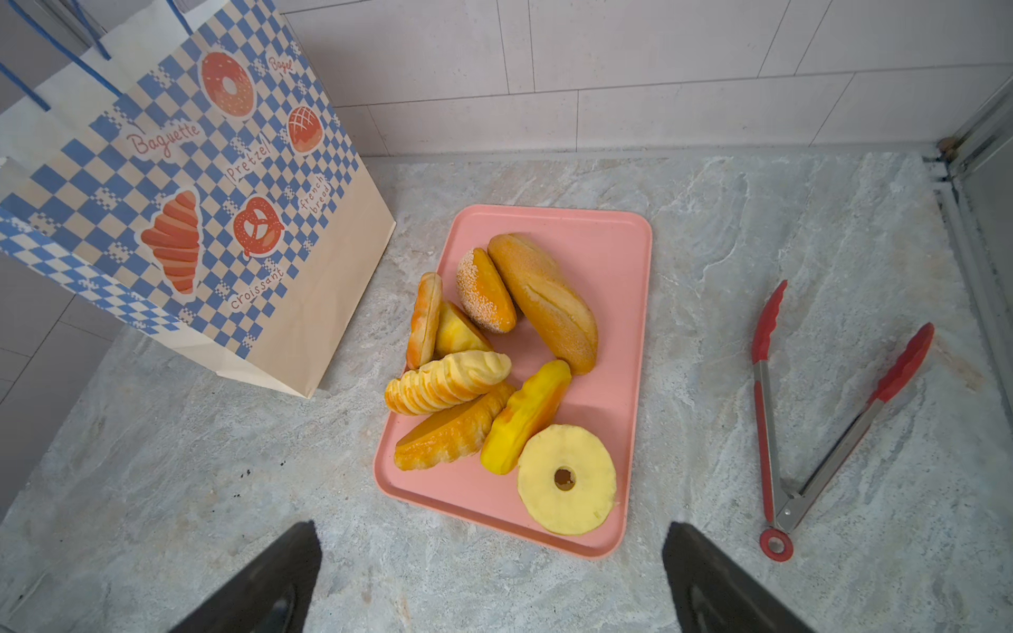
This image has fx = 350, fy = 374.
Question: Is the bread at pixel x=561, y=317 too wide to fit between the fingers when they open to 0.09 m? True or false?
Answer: false

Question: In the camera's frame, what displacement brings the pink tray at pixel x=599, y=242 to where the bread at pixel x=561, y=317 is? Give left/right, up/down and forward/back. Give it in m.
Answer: left 0.068 m, down 0.096 m and back 0.086 m

